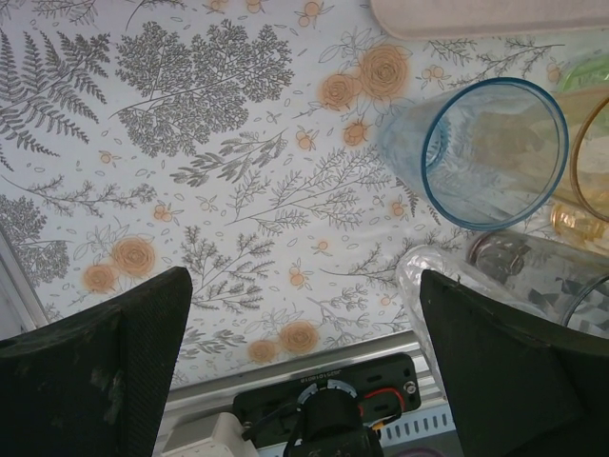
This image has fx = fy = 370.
Looking at the frame, which way is the pale blue tumbler from the pale pink tray at (409, 19), up or down? down
Does going left move the gripper away from the pale blue tumbler? Write 1 for yes and 0 for no. 1
Is the pale pink tray at (409, 19) right or left of the gripper's fingertips from this viewpoint? right
